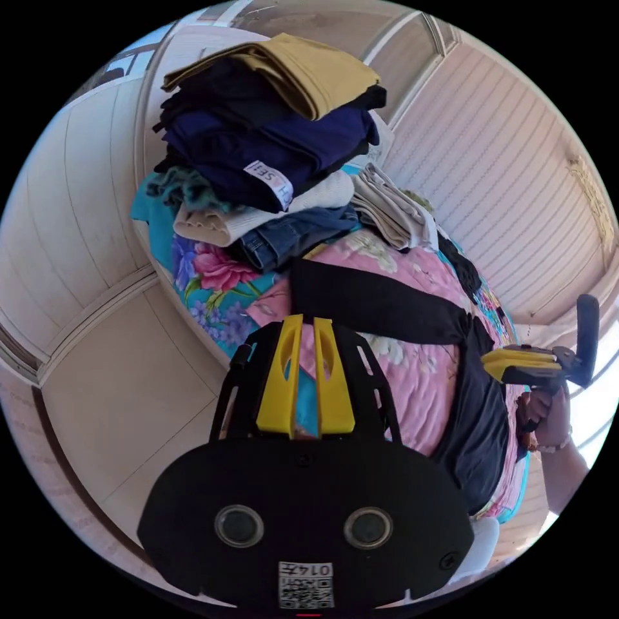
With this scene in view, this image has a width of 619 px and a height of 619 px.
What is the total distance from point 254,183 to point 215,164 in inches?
2.09

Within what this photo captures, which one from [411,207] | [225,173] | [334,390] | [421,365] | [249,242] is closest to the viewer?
[334,390]

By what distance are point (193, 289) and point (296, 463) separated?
31.4 centimetres

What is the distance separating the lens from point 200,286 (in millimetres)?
272

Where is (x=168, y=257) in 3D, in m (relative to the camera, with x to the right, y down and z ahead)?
(-0.282, -0.116, 0.283)

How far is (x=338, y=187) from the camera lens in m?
0.283

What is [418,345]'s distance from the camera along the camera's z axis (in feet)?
1.127

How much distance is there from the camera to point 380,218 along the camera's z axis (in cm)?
49.1

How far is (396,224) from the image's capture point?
47.4 cm

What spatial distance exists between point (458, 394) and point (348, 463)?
468 mm

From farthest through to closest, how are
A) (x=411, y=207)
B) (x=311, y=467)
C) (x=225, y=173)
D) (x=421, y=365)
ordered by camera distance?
1. (x=411, y=207)
2. (x=421, y=365)
3. (x=225, y=173)
4. (x=311, y=467)

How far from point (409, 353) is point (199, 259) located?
0.424 meters

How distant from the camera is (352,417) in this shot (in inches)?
2.45

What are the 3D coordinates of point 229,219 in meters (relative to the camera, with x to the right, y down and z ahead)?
(-0.096, -0.114, 0.185)

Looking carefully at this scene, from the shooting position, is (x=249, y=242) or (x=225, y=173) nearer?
(x=225, y=173)

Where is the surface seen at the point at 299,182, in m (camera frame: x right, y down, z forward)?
(-0.012, -0.133, 0.153)

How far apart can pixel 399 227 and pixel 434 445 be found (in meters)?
0.570

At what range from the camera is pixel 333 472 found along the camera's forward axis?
42 millimetres

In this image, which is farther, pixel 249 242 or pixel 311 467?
pixel 249 242

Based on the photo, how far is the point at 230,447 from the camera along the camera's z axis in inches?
1.83

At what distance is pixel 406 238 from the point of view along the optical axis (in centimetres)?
47.9

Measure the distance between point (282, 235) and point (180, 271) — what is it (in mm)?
193

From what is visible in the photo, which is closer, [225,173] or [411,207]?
[225,173]
